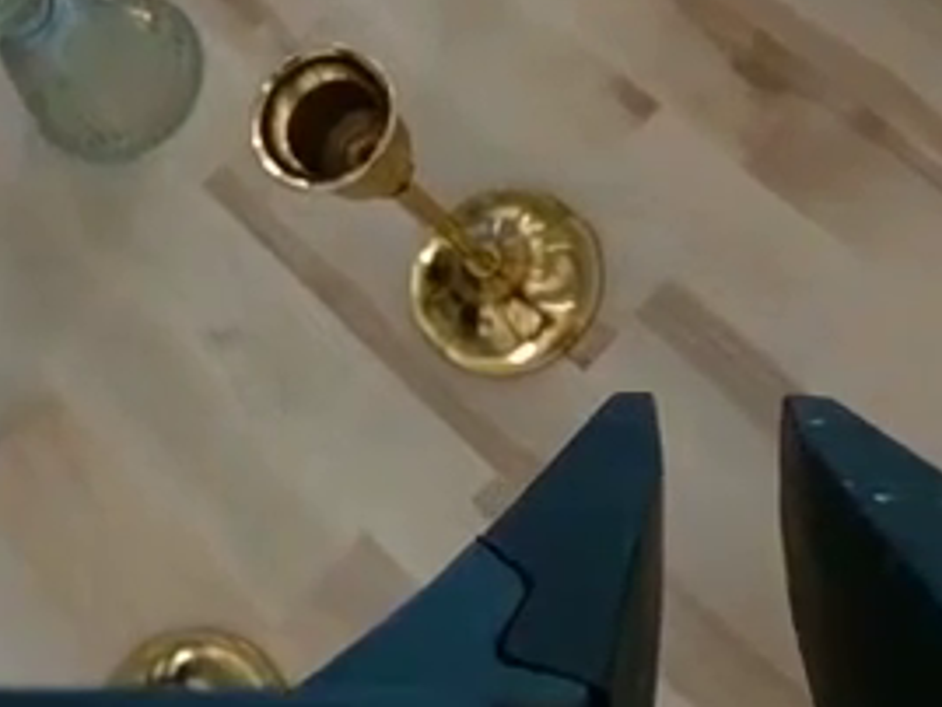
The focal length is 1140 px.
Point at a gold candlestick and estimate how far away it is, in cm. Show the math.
Pixel: (194, 656)
Edges: (124, 658), (271, 658)
Size in the image = 271 - 124 = 147 px
True size ≈ 5.0 cm
Distance from the camera = focal length · true size / size in the image = 1140 · 5.0 / 147 = 38.8 cm
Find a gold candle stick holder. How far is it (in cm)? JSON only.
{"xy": [506, 281], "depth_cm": 38.1}
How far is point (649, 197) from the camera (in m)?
0.393
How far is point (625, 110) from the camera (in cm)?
40.2
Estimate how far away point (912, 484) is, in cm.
8.5
